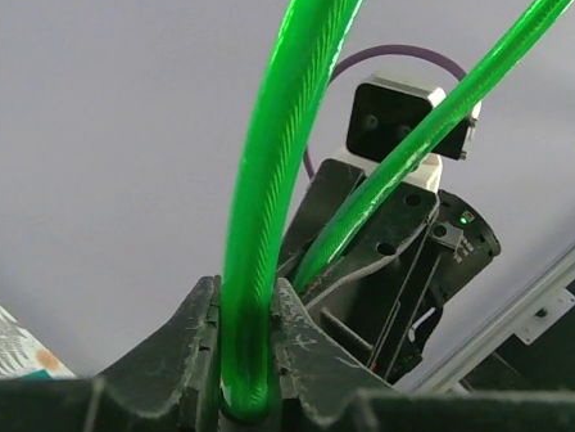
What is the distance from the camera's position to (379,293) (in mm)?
251

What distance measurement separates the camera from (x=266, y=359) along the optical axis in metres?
0.121

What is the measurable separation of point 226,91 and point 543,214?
0.510 metres

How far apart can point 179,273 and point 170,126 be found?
0.223m

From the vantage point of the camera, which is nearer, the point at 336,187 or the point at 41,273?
the point at 336,187

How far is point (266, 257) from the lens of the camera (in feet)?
0.383

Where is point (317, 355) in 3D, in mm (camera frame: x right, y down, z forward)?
(5, 23, 91)

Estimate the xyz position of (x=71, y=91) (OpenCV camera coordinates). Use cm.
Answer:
(-32.1, -18.3, 79.6)

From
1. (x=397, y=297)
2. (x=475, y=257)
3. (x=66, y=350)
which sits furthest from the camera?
(x=66, y=350)

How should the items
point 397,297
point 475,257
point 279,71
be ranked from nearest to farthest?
point 279,71 → point 397,297 → point 475,257

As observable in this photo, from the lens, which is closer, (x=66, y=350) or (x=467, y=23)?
(x=467, y=23)

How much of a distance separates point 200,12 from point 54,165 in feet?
1.030

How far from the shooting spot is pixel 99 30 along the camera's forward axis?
786mm

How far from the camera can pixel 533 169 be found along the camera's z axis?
0.844 metres

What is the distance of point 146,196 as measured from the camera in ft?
2.701

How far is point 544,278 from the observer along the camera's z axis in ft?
2.821

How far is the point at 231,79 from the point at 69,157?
269mm

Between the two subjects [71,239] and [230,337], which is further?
[71,239]

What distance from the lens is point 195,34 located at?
79.4 centimetres

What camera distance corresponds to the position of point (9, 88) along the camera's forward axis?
791 millimetres

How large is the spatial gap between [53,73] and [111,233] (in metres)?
0.250

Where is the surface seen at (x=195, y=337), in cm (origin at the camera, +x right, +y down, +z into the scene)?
(-1.7, 2.2, 9.8)

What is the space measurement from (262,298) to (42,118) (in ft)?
2.579
